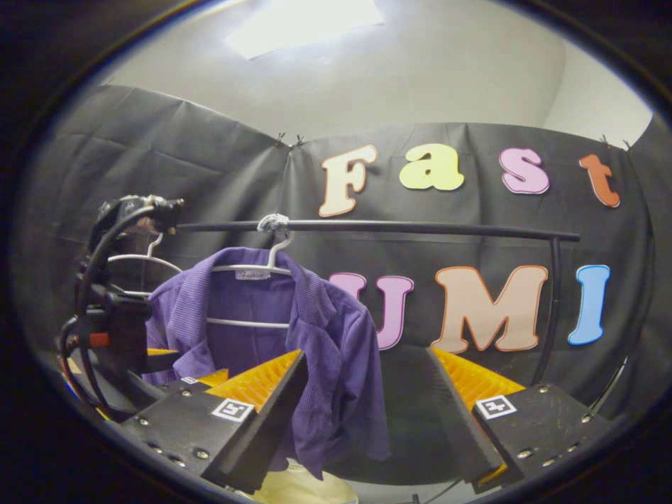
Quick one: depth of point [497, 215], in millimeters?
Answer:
Estimated at 597 mm.
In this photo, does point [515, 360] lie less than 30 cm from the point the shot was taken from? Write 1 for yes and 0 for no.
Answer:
0
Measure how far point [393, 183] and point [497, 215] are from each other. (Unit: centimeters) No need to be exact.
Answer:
Roughly 41 cm in a straight line.
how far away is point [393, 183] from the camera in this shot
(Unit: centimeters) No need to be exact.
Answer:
The depth is 82 cm.
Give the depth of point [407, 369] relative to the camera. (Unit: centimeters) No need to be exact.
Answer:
Approximately 61 cm.
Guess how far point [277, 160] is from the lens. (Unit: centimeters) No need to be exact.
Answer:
Looks like 116 cm.
